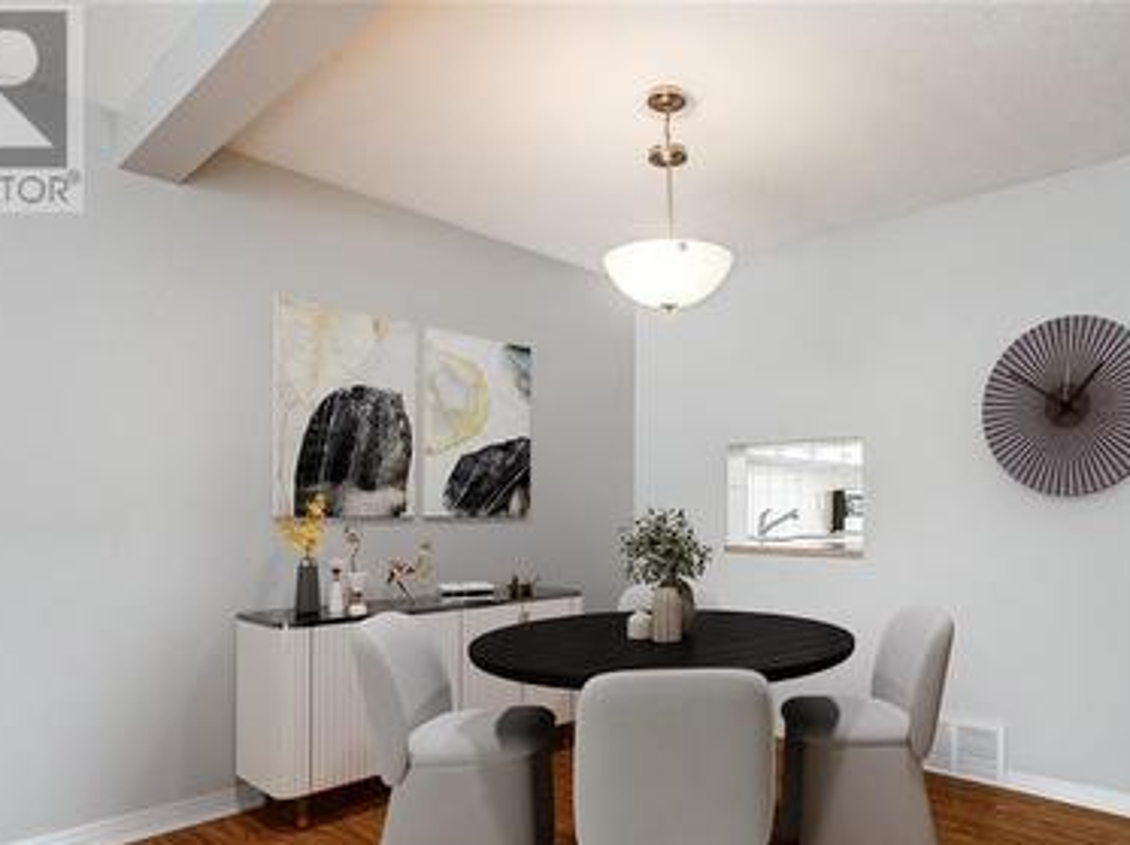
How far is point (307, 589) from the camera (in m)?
3.03
